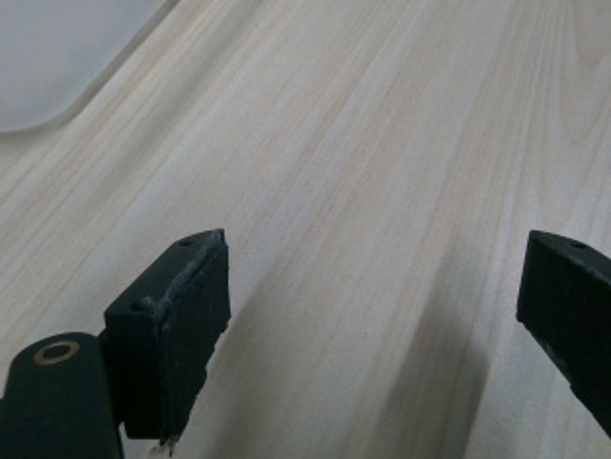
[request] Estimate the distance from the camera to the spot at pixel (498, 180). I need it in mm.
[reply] 136 mm from the camera.
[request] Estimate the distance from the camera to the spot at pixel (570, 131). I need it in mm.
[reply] 147 mm from the camera.
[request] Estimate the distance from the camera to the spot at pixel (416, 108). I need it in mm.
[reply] 149 mm from the camera.
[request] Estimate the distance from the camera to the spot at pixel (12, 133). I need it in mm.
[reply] 138 mm from the camera.
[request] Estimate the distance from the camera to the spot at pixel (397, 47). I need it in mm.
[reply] 163 mm from the camera.
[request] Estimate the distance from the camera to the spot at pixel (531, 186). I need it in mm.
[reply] 136 mm from the camera.
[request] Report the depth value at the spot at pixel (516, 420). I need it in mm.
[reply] Close to 104 mm.
